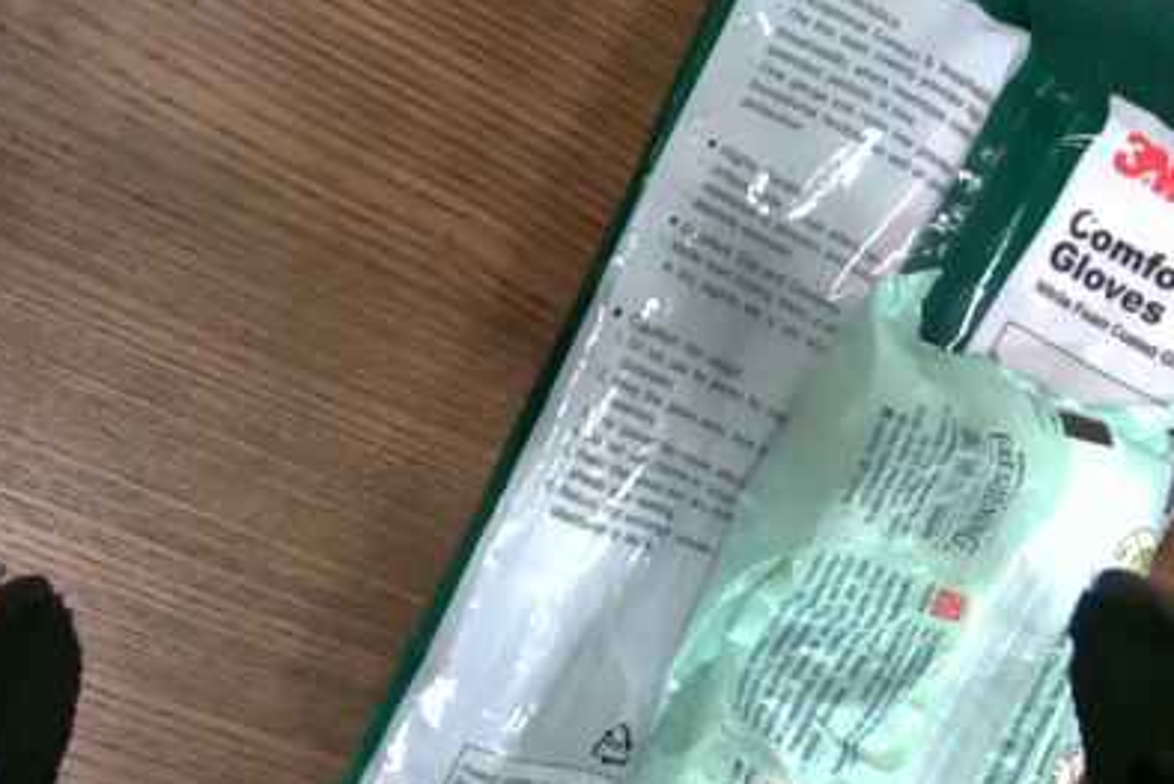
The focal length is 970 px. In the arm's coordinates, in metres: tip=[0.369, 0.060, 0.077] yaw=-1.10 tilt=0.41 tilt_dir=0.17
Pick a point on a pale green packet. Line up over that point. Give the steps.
Pale green packet: at (952, 496)
Going straight down, the gripper lands at: (517, 437)
Offset right in the image ≈ 0.065 m
Offset up in the image ≈ -0.002 m
Image right, in the arm's axes = (cos(yaw), sin(yaw)) = (cos(-1.10), sin(-1.10)) = (0.454, -0.891)
Image up, in the arm's axes = (-sin(yaw), cos(yaw)) = (0.891, 0.454)
Move = offset right · image right + offset up · image up = 0.065 · (0.454, -0.891) + (-0.002) · (0.891, 0.454) = (0.028, -0.059) m
New position = tip + move = (0.369, 0.060) + (0.028, -0.059) = (0.397, 0.001) m
Distance to move = √(0.028² + (-0.059)²) = 0.065 m
Lined up to begin with (within 0.02 m)? 0.065 ≥ 0.02, so no
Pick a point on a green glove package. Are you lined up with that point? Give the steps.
Green glove package: at (1032, 90)
Going straight down, the gripper lands at: (517, 437)
Offset right in the image ≈ 0.095 m
Offset up in the image ≈ 0.066 m
Image right, in the arm's axes = (cos(yaw), sin(yaw)) = (cos(-1.10), sin(-1.10)) = (0.454, -0.891)
Image up, in the arm's axes = (-sin(yaw), cos(yaw)) = (0.891, 0.454)
Move = offset right · image right + offset up · image up = 0.095 · (0.454, -0.891) + 0.066 · (0.891, 0.454) = (0.102, -0.055) m
New position = tip + move = (0.369, 0.060) + (0.102, -0.055) = (0.471, 0.005) m
Distance to move = √(0.102² + (-0.055)²) = 0.116 m
Lined up (within 0.02 m)? 0.116 ≥ 0.02, so no
